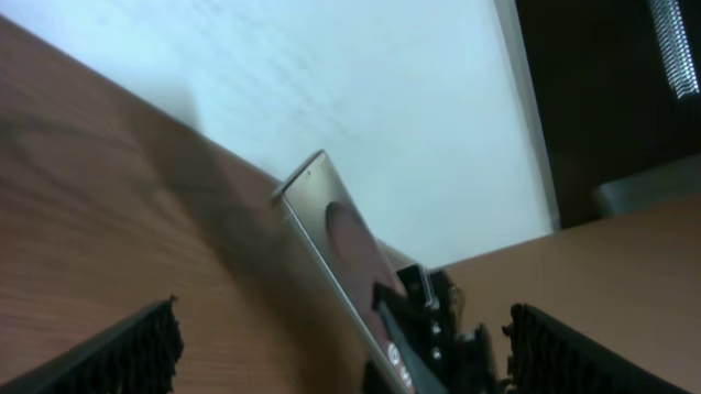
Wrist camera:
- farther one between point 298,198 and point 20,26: Point 20,26
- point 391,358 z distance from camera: 216 millimeters
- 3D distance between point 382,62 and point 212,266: 292 millimeters
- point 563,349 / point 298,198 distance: 130 millimeters
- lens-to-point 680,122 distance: 658 millimeters
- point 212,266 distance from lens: 396 millimeters
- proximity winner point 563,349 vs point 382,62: Point 563,349
